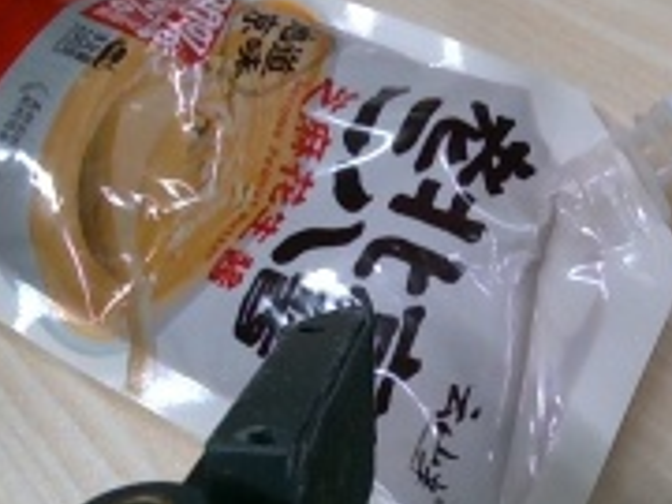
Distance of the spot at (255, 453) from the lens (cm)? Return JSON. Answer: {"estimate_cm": 6.8}
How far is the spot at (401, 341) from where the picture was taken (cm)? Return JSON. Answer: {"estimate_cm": 13.0}
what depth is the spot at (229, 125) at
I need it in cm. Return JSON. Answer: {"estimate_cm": 16.2}
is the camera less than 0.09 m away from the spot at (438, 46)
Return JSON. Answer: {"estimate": false}
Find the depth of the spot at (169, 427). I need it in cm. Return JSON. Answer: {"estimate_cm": 15.6}
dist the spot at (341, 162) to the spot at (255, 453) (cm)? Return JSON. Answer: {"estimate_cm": 8.8}
